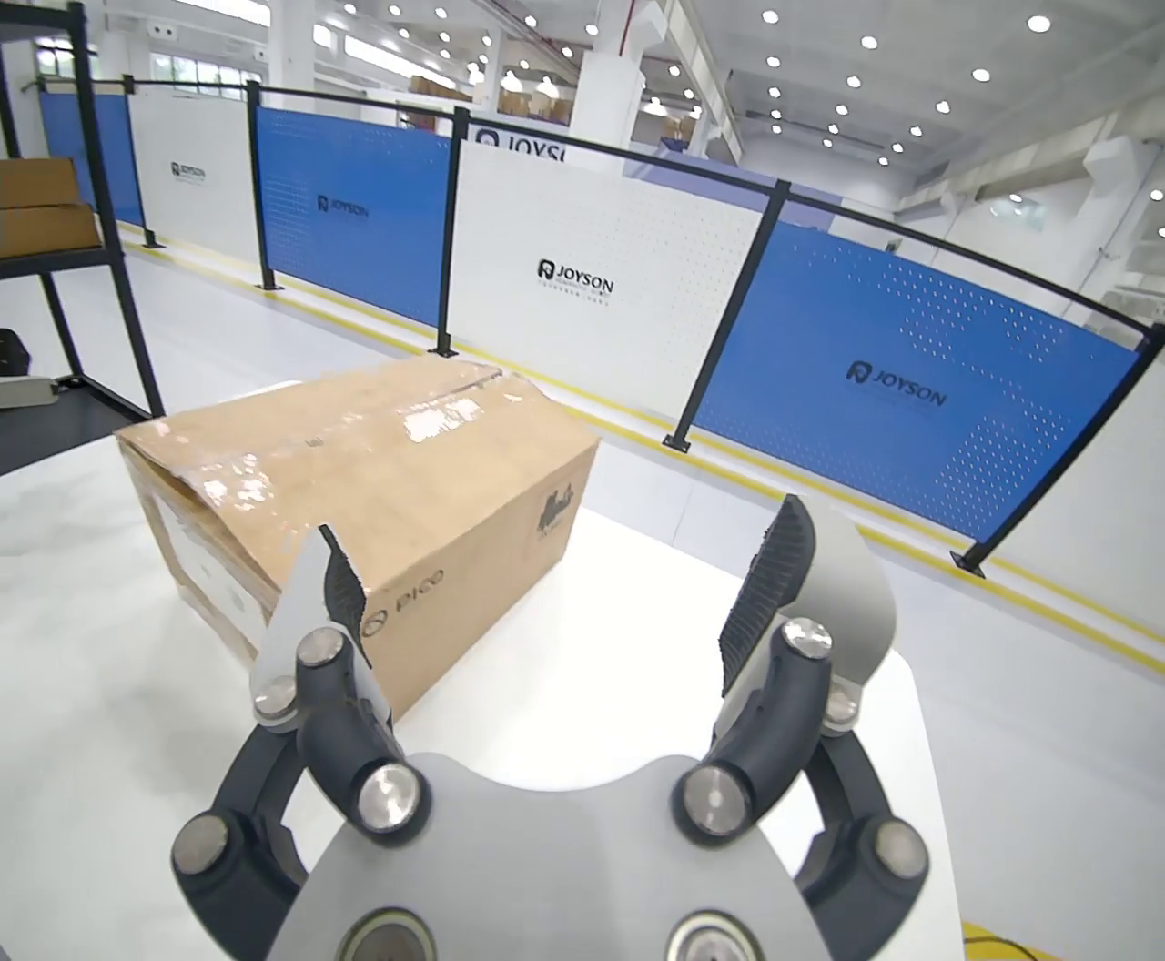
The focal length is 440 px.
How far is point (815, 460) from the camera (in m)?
2.077
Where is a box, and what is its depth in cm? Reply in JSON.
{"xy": [447, 475], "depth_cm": 31.8}
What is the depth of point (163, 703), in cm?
30.6
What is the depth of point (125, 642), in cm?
33.5
